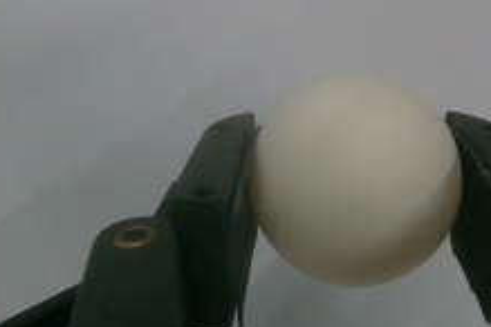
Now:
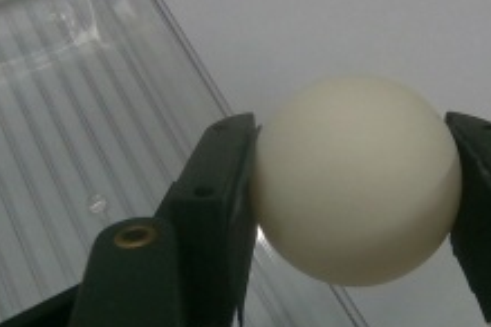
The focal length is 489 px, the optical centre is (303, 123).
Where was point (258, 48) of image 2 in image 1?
out of view
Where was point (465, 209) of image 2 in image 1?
on the gripper
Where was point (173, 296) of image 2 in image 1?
on the gripper
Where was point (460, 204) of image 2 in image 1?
on the gripper
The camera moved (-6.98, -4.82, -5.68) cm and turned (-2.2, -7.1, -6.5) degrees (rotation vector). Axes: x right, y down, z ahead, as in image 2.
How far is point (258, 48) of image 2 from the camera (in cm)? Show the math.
In image 1: out of view, so can't triangulate
Depth by eye: about 25.2 cm
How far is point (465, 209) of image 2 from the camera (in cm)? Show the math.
In image 1: it moves with the camera, so can't triangulate
Depth by eye: about 7.6 cm
